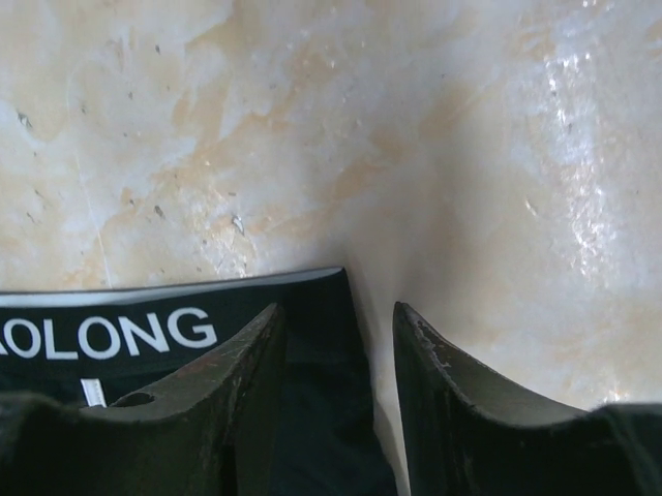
**Question:** Determine whether the spot at (309, 403) is positioned at a distance of less than 300 mm from the camera.
**Answer:** yes

**Question:** Compare the depth of the spot at (501, 388) and the spot at (57, 211); which is closer to the camera?
**Answer:** spot at (501, 388)

**Question:** I want to know how far the spot at (503, 155) is from the camera. In millimetres, please. Digits only.
**Answer:** 124

**Question:** How much further from the lens than the spot at (174, 398) is the spot at (100, 223) in millimetres? Digits only.
**Answer:** 94

**Question:** What's the z-distance of the spot at (400, 459) from the camera in millimetres? Digits only.
**Answer:** 171

**Question:** If you measured straight from the spot at (100, 223) to the spot at (400, 459) with a ruler, what would you get in millimetres? Digits only.
**Answer:** 144

**Question:** The spot at (174, 398) is how far from the spot at (309, 403) in millimetres? Digits only.
**Answer:** 100

